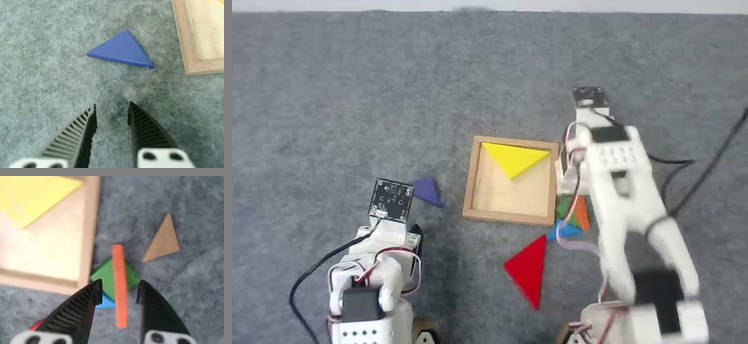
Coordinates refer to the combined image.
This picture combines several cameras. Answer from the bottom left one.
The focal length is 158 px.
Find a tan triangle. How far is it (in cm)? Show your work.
Pixel: (161, 243)
Endpoints: (154, 236), (179, 250)
Apparent size = √((179 - 154)² + (250 - 236)²) = 29 px
True size ≈ 2.6 cm
Distance from the camera = focal length · true size / apparent size = 158 · 2.6 / 29 = 14.2 cm
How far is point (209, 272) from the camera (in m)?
0.15
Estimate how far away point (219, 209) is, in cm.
13.2
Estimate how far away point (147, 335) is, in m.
0.07
